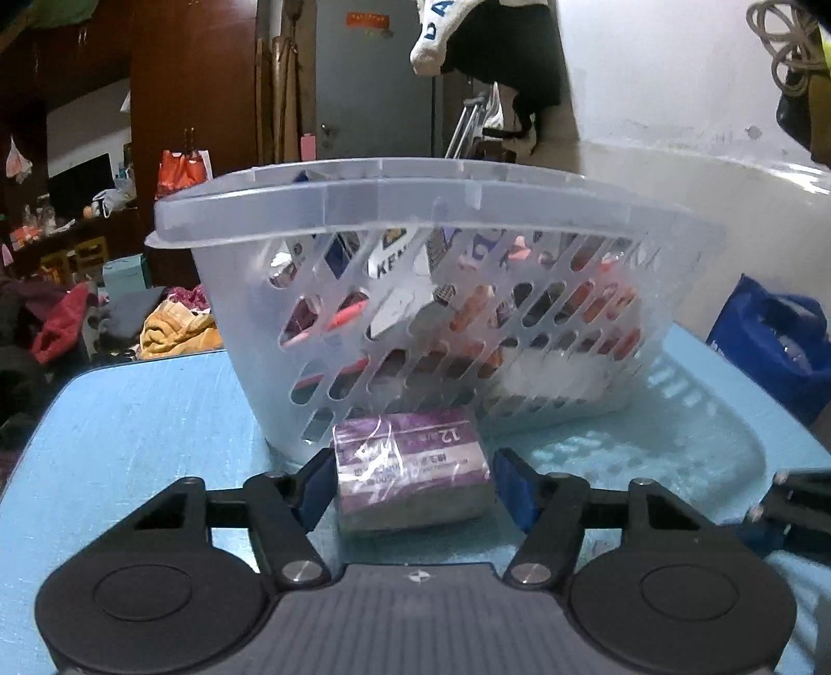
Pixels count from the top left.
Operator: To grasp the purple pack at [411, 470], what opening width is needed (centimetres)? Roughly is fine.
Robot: 6 cm
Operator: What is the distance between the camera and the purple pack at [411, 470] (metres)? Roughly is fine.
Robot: Roughly 0.14 m from the viewpoint.
